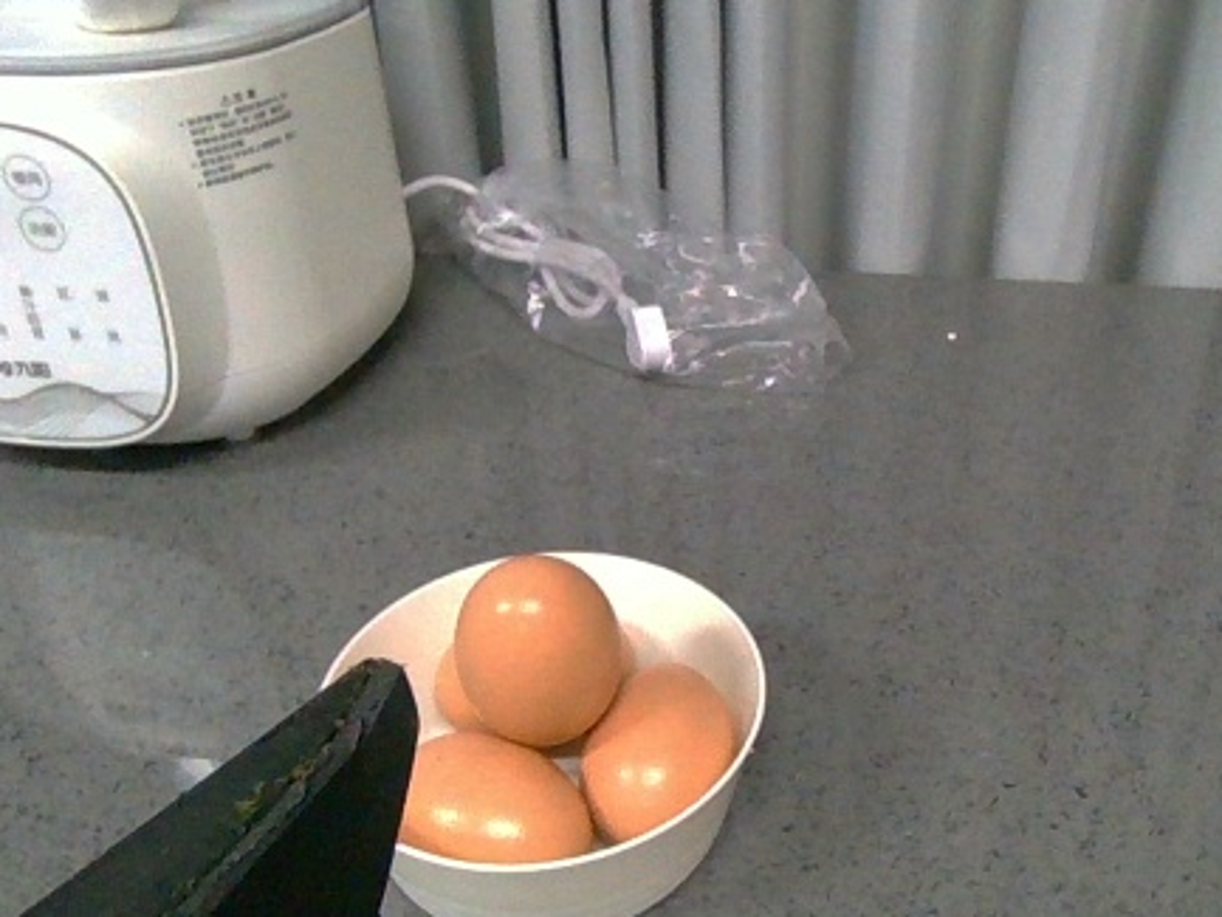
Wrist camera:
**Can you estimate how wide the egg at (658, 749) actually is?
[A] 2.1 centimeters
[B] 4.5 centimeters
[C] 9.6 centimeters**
B

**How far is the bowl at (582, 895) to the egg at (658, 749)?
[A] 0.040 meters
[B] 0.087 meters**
A

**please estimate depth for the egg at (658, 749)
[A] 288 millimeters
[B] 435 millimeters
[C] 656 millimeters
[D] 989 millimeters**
A

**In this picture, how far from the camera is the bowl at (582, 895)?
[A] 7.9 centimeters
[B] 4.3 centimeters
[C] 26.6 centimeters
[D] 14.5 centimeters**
C

